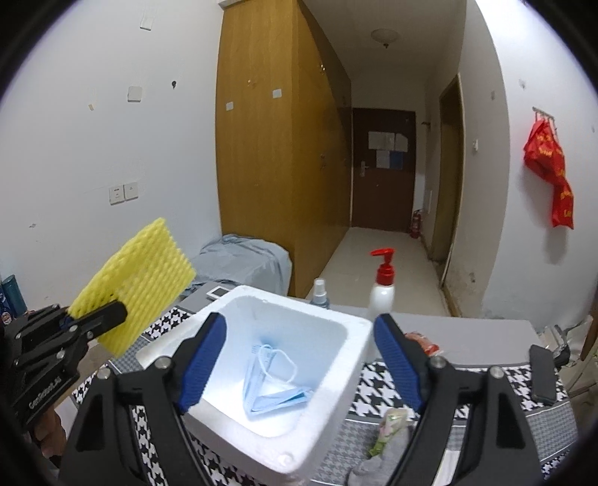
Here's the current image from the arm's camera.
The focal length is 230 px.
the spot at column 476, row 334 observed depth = 37.3 cm
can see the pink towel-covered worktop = No
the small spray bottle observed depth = 38.5 cm
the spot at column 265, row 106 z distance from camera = 121.8 cm
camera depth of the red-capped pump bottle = 32.1 cm
